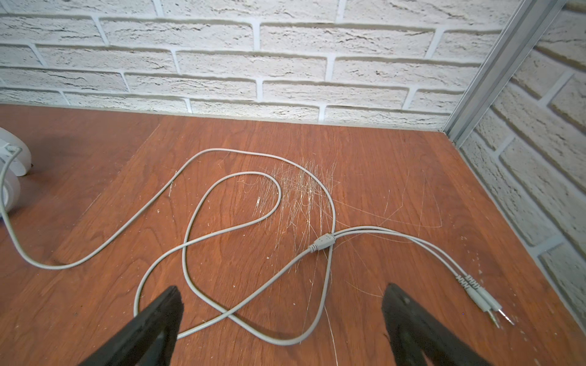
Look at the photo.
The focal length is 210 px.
What's farther from the viewpoint: the surface at column 294, row 70 or the surface at column 106, row 209? Return JSON.
Answer: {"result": "surface at column 294, row 70"}
depth of the surface at column 401, row 87 relative to the surface at column 104, row 296, how much more
(in centimetres) No need to be exact. Return JSON.
Answer: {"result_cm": 19}
depth check: the surface at column 411, row 65 vs the surface at column 74, row 95, which is farther
Return JSON.
Answer: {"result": "surface at column 74, row 95"}
please estimate depth for the surface at column 70, row 183
(in centimetres) No need to be exact. Return JSON.
Answer: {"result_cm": 33}
how far is the surface at column 401, row 87 from the surface at column 294, row 70 in real life
(in centimetres) No need to be exact. Return JSON.
Answer: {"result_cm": 22}
